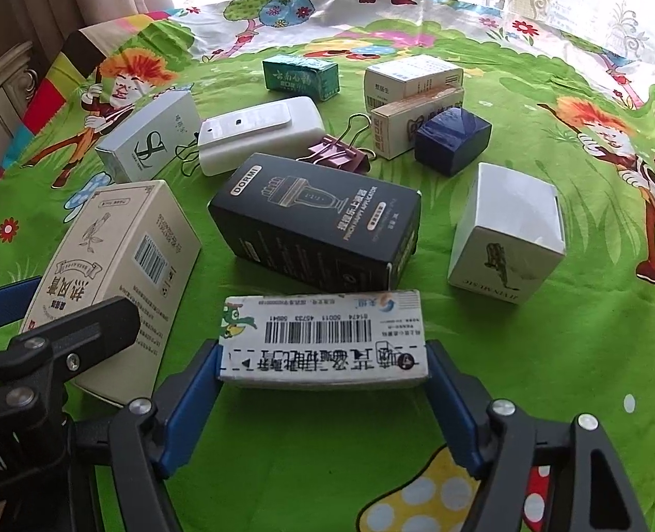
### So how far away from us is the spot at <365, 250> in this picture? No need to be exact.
11 cm

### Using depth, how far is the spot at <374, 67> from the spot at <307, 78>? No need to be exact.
7 cm

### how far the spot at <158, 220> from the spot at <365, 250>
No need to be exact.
9 cm

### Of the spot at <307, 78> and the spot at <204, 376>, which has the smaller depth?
the spot at <204, 376>

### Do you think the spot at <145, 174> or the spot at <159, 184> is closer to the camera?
the spot at <159, 184>

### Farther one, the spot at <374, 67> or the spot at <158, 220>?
the spot at <374, 67>

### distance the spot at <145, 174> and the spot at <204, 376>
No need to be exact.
18 cm

